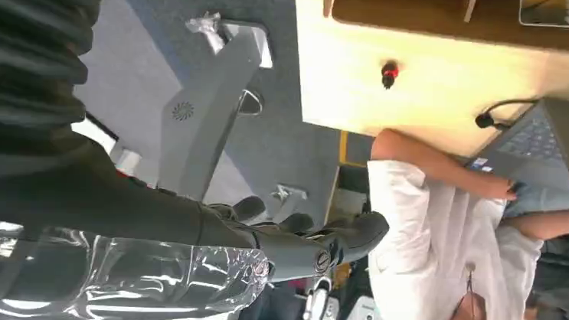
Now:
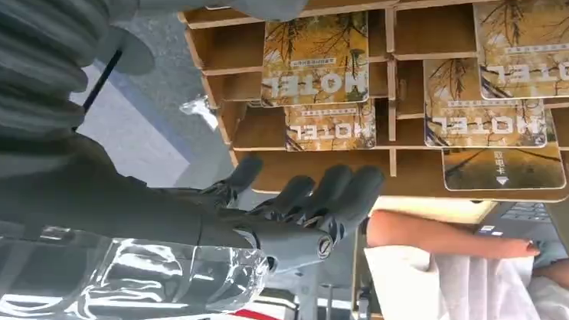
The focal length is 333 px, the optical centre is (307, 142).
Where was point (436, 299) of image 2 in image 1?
[424, 214]
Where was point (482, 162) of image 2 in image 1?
[554, 5]
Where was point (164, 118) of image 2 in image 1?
[166, 33]
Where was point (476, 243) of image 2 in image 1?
[465, 176]
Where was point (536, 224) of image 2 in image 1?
[526, 162]
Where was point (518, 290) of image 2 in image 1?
[488, 231]
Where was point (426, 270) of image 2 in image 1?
[420, 187]
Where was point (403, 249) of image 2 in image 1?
[404, 166]
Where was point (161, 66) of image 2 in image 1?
out of view
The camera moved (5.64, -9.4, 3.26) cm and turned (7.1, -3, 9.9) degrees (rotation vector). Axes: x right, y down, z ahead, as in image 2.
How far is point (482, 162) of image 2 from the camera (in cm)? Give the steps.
In image 1: (554, 5)
Lens distortion: small
Corrected for the turn = (554, 5) rotated by (-7.1, 3, -9.9) degrees = (545, 6)
Shift in y = 6 - 162 = -156 px
Pixels from centre = 6 - 142 = -136 px
Depth = (focal length * move down - pixels from centre * move ahead) / shift = (333 * (-9.4) - (-136) * 3.26) / (-156) = (-3130.2 - (-443.36)) / (-156) = -2686.84 / (-156) = 17.2 cm
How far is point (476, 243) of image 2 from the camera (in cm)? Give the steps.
In image 1: (465, 176)
Lens distortion: small
Corrected for the turn = (465, 176) rotated by (-7.1, 3, -9.9) degrees = (497, 189)
Shift in y = 189 - 243 = -54 px
Pixels from centre = 189 - 142 = 47 px
Depth = (focal length * move down - pixels from centre * move ahead) / shift = (333 * (-9.4) - 47 * 3.26) / (-54) = (-3130.2 - 153.22) / (-54) = -3283.42 / (-54) = 60.8 cm
